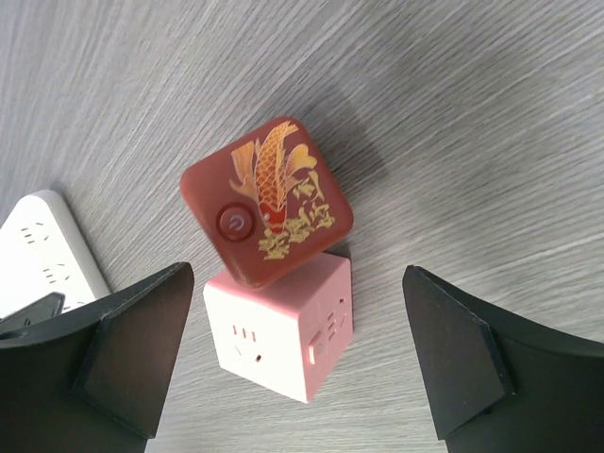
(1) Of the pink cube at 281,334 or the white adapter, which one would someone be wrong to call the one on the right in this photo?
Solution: The white adapter.
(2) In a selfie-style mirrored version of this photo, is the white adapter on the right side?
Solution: Yes.
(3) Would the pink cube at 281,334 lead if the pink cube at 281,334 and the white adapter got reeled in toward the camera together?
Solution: Yes.
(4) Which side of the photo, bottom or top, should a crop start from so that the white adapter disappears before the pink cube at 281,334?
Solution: Top.
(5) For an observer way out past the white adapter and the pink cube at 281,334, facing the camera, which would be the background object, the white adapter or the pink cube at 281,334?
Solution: The pink cube.
